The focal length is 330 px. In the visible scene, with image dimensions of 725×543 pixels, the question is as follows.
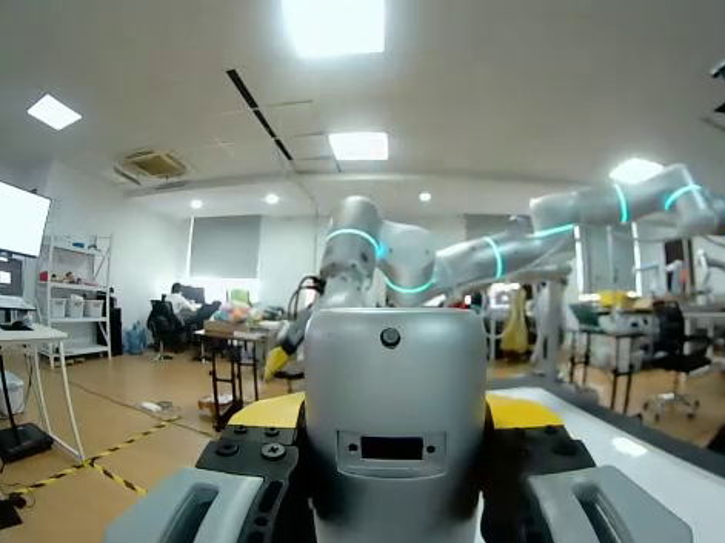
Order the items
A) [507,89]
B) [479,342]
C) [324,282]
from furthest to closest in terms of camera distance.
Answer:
[507,89]
[324,282]
[479,342]

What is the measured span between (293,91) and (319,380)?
2.78 meters

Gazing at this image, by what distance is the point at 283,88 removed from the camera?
230.0 cm

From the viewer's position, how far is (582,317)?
2.20 m

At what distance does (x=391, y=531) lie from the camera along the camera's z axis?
68 millimetres

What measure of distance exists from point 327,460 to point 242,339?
2.09 meters

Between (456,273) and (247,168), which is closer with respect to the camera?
(456,273)

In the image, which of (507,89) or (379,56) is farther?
(507,89)

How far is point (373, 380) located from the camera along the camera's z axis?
76mm

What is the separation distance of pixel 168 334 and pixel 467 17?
527.8 centimetres

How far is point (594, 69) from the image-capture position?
5.355ft

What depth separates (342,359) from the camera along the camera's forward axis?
0.08 meters

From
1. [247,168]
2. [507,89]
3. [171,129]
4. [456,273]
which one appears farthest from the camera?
[247,168]

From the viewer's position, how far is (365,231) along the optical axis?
58.5cm

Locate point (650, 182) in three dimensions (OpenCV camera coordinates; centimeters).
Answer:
(70.3, -21.7, 54.7)

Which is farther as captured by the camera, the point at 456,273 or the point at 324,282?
the point at 456,273

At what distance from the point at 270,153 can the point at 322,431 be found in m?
3.87

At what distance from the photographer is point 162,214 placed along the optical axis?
4.94 m

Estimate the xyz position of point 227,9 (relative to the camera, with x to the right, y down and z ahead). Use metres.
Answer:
(-0.882, -1.536, 1.359)

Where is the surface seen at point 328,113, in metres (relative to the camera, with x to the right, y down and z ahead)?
(-0.340, -1.435, 2.718)

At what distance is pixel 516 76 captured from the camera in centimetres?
196.8

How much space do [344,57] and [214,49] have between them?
37.17 inches

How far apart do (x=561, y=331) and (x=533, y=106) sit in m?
1.96
